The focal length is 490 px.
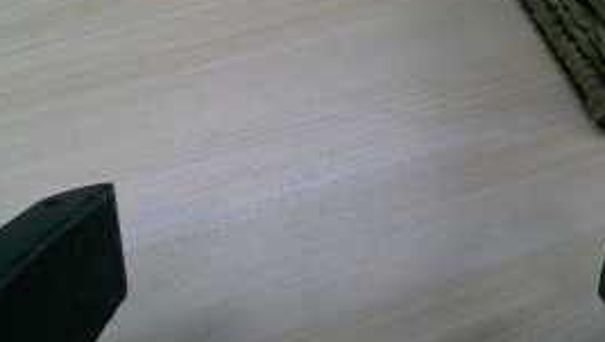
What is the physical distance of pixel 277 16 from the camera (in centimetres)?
15.6

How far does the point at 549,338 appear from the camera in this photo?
0.109m

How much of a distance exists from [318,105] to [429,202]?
0.042 metres

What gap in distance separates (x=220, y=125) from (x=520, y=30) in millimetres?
95

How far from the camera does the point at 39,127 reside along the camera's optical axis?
0.458ft

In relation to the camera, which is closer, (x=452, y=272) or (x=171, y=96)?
(x=452, y=272)

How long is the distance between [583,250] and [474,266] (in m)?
0.028

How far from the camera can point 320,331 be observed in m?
0.111

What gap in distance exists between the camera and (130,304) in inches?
4.58

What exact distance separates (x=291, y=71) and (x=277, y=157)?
2.9cm

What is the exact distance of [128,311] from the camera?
0.116 meters

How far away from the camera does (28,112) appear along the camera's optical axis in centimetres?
14.2

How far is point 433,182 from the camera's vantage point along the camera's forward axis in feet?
0.420

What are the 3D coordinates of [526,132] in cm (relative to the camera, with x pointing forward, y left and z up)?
(13.4, -6.2, 1.1)

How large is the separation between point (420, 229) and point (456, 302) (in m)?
0.020

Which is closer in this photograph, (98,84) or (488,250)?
(488,250)

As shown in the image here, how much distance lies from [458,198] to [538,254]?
0.024 metres

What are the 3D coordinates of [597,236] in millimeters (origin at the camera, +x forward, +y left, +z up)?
(119, -75, -17)

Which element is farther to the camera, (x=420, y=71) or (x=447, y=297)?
(x=420, y=71)

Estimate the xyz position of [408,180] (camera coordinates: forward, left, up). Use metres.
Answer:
(0.128, -0.028, -0.003)

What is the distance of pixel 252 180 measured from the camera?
13.0 centimetres
